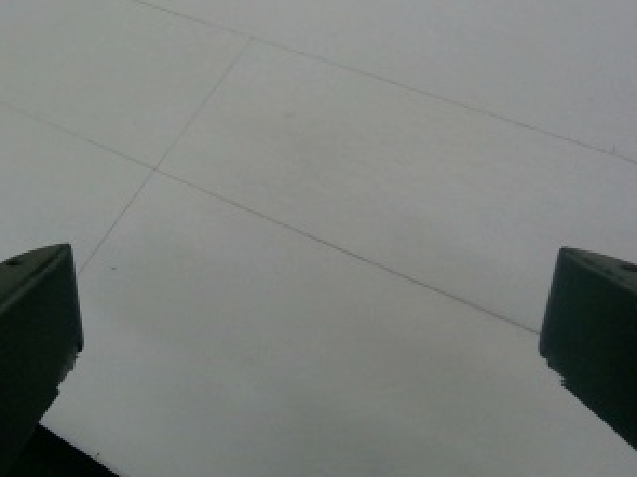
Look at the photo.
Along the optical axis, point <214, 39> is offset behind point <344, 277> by 0.055 m.
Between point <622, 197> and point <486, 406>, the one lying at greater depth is point <622, 197>.
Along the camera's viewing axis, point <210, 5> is 0.255 m out.
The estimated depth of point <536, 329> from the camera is 0.183 m.
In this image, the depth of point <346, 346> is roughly 0.176 m.
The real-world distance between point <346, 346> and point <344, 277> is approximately 0.027 m.
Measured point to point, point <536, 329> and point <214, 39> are 0.203 m apart.
